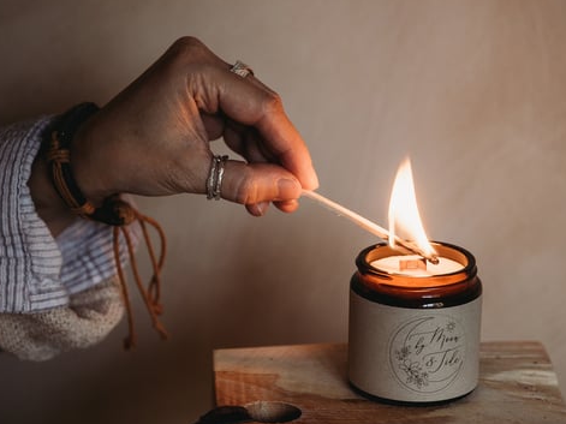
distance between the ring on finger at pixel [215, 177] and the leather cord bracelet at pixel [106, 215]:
8.4 cm.
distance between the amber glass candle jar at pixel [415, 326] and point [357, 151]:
20.8 cm.
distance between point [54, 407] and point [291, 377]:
25.0 cm.
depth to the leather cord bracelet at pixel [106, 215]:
76.5 cm.
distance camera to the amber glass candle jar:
65.9 cm.
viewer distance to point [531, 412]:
67.5 cm.
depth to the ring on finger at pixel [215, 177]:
71.5 cm.
